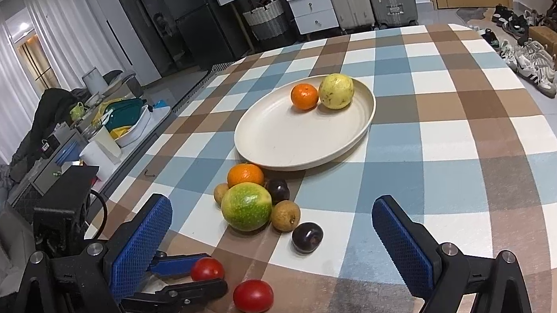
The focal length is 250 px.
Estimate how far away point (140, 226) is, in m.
0.079
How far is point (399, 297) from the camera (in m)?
0.138
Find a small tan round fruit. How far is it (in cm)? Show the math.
Pixel: (285, 214)
Edges: (271, 212), (300, 220)
Size in the image = √((300 − 271)² + (220 − 212)²) = 30 px
Actual size ≈ 2.9 cm
Depth = focal length × actual size / size in the image = 250 × 2.9 / 30 = 24.2 cm
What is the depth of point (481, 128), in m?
0.219
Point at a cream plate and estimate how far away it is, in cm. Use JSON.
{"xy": [277, 136], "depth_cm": 36.2}
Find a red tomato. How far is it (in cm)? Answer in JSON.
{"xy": [252, 295], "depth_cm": 16.6}
